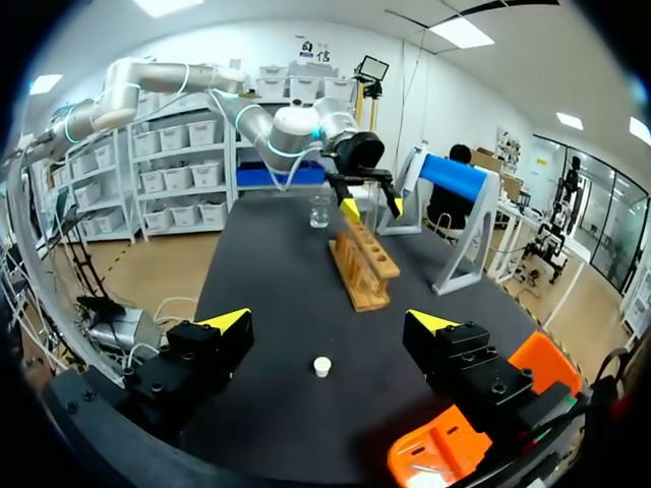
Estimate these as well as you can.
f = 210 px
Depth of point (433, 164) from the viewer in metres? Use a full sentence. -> Seen from the camera, point (433, 164) lies at a depth of 0.47 metres.
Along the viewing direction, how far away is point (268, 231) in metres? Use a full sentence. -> Measured from the camera, point (268, 231) is 0.62 metres away.
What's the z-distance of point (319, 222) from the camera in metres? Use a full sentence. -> Point (319, 222) has a depth from the camera of 0.66 metres.
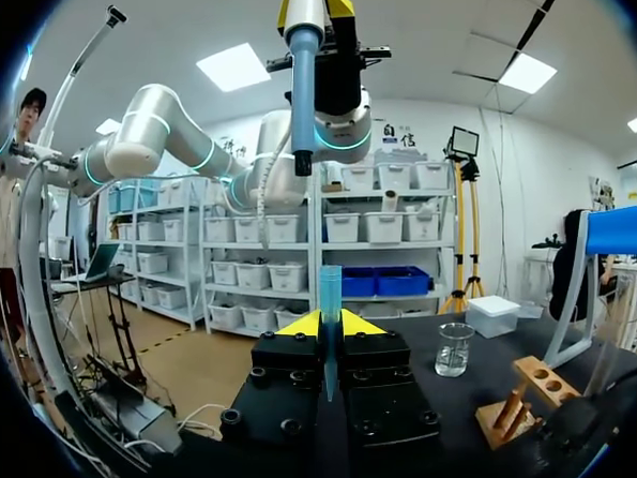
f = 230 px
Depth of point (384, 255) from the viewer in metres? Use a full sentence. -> Seen from the camera, point (384, 255) lies at a depth of 2.24 metres.
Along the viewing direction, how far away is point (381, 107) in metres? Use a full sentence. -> Measured from the camera, point (381, 107) is 2.22 metres away.
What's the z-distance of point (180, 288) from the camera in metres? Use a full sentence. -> Point (180, 288) has a depth from the camera of 2.49 metres.
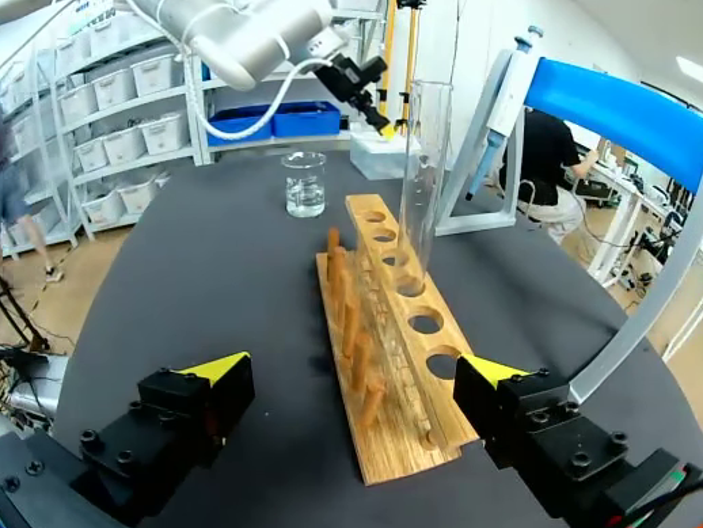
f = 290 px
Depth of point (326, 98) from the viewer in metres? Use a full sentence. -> Seen from the camera, point (326, 98) lies at a depth of 2.01 metres.
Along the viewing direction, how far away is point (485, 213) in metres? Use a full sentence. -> Measured from the camera, point (485, 213) is 0.45 metres away.
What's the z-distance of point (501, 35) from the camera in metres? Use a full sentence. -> Point (501, 35) has a depth from the camera of 1.82 metres.
